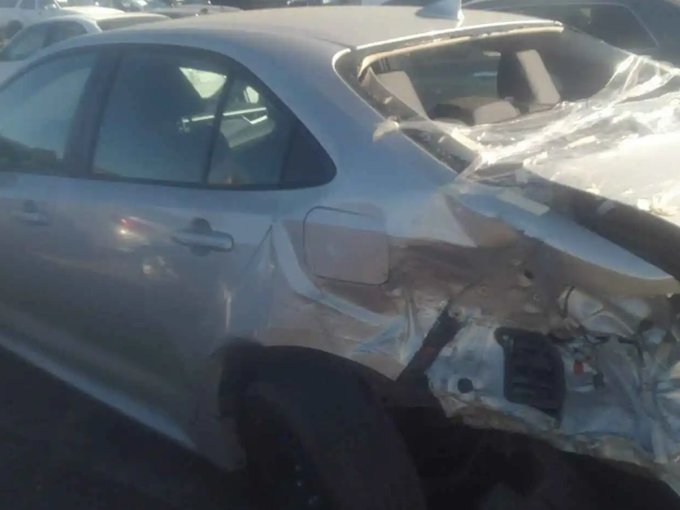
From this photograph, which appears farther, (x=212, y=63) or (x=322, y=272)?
(x=212, y=63)

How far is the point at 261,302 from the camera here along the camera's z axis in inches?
108

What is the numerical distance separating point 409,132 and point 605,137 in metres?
0.63

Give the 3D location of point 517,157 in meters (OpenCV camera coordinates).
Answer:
(0.50, -0.28, 2.48)

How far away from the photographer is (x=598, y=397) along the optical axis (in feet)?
7.16

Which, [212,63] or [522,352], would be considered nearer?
[522,352]

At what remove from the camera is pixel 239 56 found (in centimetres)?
302

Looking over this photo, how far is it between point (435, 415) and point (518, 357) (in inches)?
16.0

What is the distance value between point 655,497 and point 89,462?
2411 millimetres

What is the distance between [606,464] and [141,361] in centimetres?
179

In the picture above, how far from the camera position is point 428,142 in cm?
254

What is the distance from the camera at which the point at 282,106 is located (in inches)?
111

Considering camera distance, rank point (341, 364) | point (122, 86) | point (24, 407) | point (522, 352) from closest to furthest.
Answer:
1. point (522, 352)
2. point (341, 364)
3. point (122, 86)
4. point (24, 407)

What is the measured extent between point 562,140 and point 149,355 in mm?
1648

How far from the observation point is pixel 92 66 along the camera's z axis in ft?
11.9

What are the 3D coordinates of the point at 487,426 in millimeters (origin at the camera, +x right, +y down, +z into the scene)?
(385, 448, 2315)

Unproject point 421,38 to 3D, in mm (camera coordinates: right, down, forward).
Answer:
(287, -766, 3125)

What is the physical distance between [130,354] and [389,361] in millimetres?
1312

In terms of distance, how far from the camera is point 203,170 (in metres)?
3.07

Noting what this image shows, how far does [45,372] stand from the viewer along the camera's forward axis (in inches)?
157

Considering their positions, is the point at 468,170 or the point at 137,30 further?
the point at 137,30

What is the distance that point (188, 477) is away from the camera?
11.9 ft

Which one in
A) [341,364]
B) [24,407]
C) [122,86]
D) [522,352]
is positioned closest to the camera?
[522,352]
